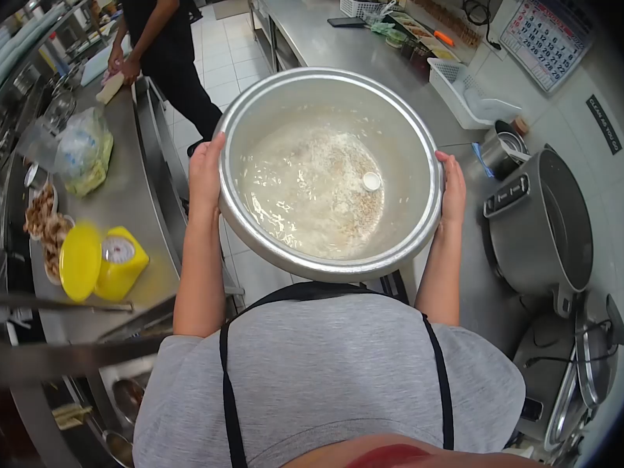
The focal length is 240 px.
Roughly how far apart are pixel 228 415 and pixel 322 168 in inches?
17.93

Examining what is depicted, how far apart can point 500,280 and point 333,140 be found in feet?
1.936

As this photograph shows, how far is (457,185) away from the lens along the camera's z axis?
1.048 feet

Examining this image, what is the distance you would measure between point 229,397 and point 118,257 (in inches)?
19.09

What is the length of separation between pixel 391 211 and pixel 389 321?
31.1cm

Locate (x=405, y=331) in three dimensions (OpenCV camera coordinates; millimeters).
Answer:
(92, 93, 206)

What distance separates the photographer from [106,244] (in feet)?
1.441

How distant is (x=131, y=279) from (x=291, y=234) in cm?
42.1

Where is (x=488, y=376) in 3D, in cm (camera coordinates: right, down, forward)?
(15.7, 12.2, 13.9)

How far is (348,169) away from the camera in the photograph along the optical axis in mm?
502

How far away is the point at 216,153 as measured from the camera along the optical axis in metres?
0.281

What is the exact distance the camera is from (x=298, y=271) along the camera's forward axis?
0.977ft

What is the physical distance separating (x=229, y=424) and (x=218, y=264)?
0.223 m

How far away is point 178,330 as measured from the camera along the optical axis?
0.941ft

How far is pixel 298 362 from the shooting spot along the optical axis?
18.7 centimetres

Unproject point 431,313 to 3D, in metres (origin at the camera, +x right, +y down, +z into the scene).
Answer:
(0.192, 0.126, 0.333)

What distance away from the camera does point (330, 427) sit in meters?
0.132

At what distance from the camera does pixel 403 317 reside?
0.724ft
